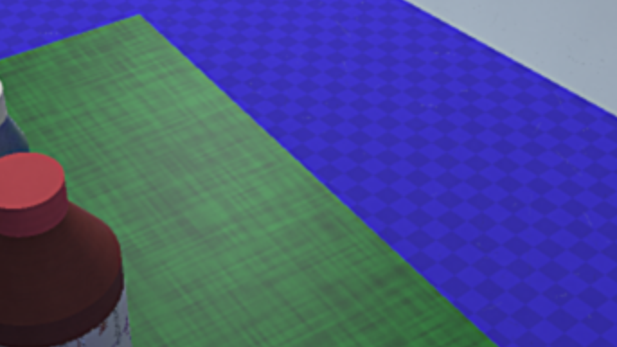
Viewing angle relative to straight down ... 50 degrees
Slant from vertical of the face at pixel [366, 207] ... 90 degrees
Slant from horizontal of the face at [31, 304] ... 54 degrees
